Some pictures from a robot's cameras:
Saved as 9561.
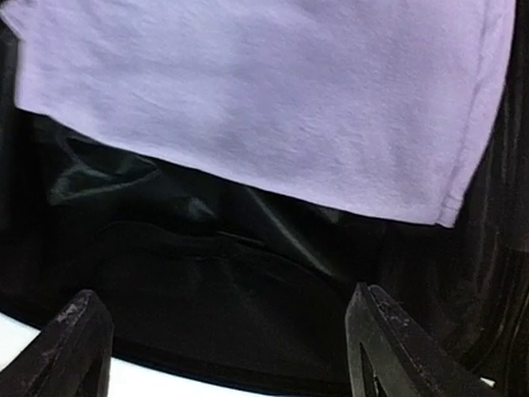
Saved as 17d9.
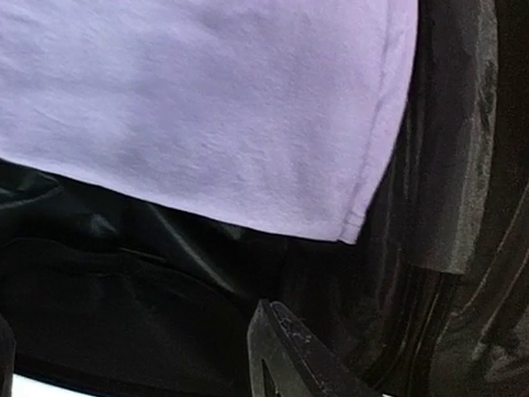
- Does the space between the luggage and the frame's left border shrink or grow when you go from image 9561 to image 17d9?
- Shrink.
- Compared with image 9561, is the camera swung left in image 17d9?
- No.
